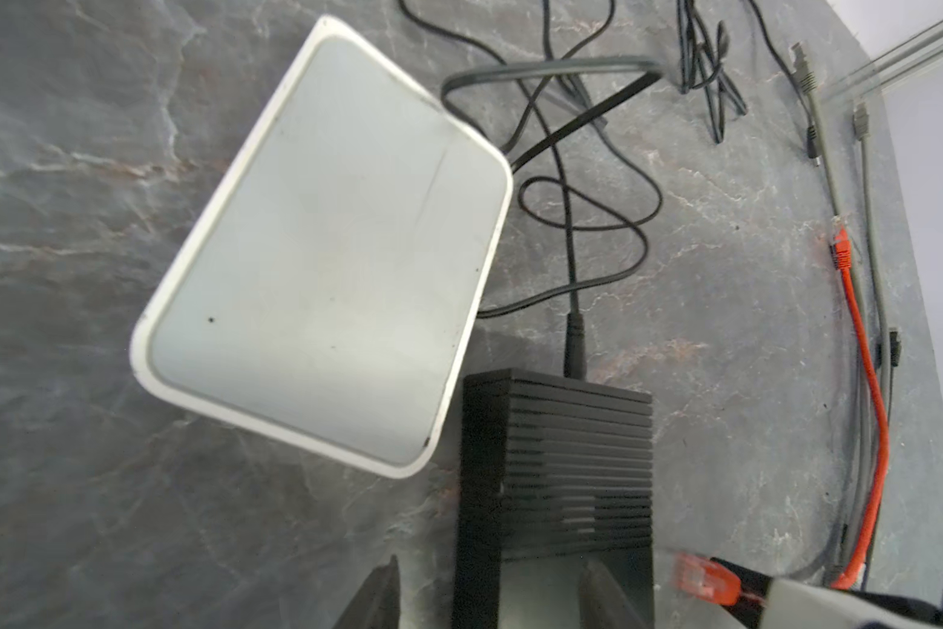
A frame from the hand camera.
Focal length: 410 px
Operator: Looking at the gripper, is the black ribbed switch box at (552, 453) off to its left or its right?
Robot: Right
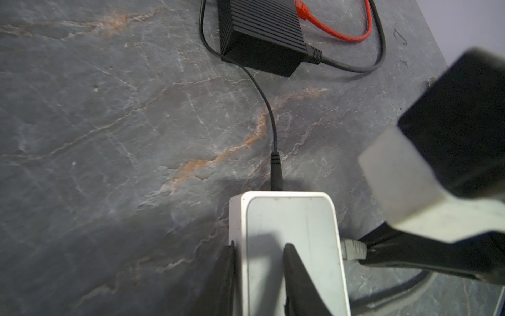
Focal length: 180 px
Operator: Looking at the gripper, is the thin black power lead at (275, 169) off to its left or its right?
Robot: Right
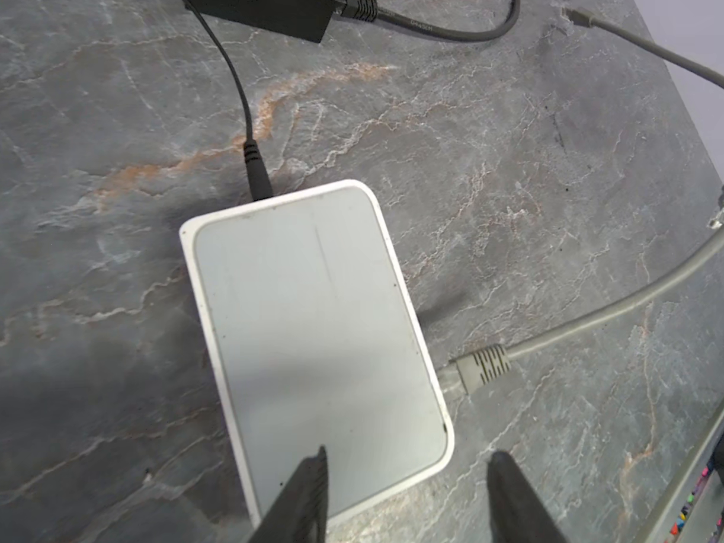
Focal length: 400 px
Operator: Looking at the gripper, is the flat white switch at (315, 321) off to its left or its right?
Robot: Left
